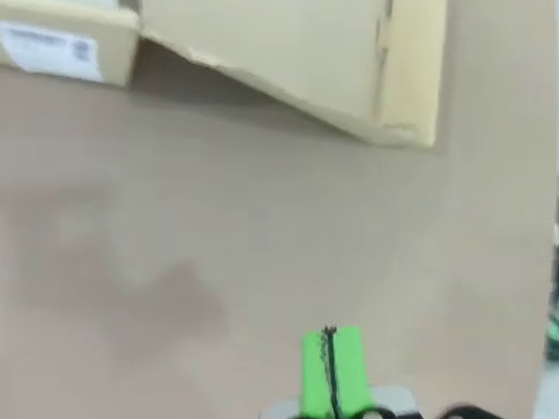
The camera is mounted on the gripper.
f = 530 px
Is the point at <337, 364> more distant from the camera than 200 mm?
no

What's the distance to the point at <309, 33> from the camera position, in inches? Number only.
11.9

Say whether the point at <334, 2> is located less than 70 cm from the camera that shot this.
yes

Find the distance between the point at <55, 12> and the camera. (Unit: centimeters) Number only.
20.2

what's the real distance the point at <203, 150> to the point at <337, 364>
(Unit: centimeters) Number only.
23.9

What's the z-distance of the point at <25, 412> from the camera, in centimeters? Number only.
29.9

